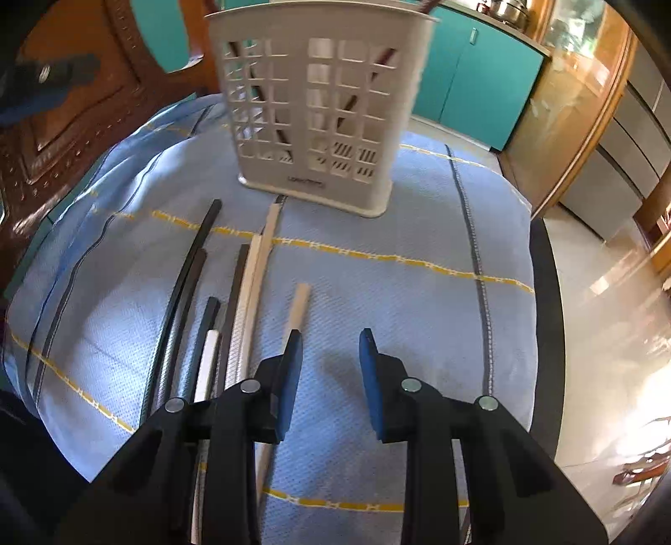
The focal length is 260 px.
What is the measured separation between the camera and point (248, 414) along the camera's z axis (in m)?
0.066

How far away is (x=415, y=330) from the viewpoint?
0.157 m

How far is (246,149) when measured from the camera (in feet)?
0.626

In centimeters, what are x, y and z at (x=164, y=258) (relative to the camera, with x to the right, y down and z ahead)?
(-13.0, -1.1, 17.1)

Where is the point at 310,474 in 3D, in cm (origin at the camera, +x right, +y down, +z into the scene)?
(-1.2, 10.9, 10.8)

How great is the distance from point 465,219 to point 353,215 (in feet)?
0.358

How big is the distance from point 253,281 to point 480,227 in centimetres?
20.4

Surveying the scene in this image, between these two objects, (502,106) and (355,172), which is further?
(502,106)

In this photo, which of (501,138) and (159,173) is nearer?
(159,173)

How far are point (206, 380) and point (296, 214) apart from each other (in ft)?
0.464

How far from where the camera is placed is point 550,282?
763 mm

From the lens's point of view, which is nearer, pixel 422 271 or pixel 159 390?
pixel 159 390

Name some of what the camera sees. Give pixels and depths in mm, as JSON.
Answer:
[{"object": "blue cloth", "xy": [420, 294], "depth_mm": 173}]

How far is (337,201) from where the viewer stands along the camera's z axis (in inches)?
8.27

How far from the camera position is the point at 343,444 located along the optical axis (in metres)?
0.118

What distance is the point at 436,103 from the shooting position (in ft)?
3.701

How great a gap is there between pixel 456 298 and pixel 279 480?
6.53 inches

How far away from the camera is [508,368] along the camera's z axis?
0.142 m
